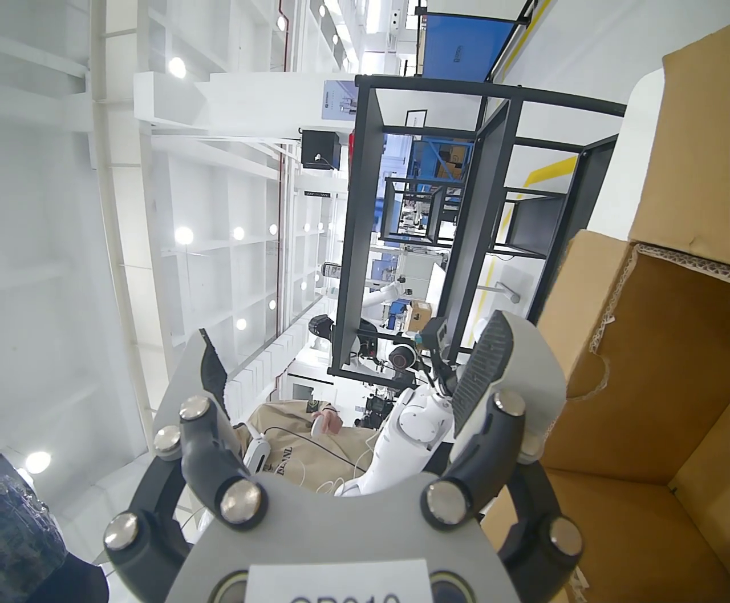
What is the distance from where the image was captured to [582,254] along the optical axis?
240 mm

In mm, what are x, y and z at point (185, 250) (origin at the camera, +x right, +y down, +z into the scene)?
(-2530, -510, 3826)

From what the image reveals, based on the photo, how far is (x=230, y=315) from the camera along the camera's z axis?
4725 mm

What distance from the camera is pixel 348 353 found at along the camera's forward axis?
0.912 metres

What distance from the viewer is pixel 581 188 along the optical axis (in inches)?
33.01

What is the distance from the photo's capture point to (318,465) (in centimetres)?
79.2

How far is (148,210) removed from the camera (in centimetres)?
312.7

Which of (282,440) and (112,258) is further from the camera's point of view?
(112,258)

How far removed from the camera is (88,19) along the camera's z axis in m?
2.423

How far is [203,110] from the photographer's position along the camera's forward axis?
127.05 inches

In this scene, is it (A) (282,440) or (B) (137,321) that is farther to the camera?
(B) (137,321)

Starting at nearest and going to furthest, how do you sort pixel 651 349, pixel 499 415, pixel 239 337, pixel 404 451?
pixel 499 415 → pixel 651 349 → pixel 404 451 → pixel 239 337

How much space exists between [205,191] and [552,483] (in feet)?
15.797

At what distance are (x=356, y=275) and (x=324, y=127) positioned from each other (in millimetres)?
3008

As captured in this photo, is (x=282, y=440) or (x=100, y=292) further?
(x=100, y=292)

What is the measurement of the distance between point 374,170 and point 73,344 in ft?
13.189

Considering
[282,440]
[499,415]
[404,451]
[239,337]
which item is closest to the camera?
[499,415]

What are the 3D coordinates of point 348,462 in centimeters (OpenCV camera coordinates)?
(-4.8, 51.8, 79.9)

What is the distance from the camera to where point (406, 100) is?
2994 mm

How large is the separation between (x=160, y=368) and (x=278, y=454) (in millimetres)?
3659

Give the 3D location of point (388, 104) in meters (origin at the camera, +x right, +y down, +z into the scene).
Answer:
(0.268, -2.014, 3.020)

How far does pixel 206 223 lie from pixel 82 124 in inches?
69.32

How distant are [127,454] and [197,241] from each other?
318.6 cm
